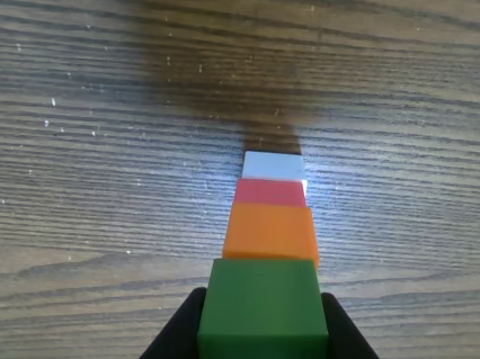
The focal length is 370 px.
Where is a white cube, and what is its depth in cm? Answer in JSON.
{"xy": [273, 167], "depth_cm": 15.3}
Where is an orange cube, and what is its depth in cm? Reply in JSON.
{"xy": [272, 231], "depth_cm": 10.5}
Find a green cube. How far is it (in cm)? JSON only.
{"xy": [263, 329], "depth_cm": 7.3}
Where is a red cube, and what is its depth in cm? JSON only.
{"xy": [269, 194], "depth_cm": 12.6}
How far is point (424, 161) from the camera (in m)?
0.17
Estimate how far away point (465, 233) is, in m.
0.18
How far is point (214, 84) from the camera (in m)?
0.15
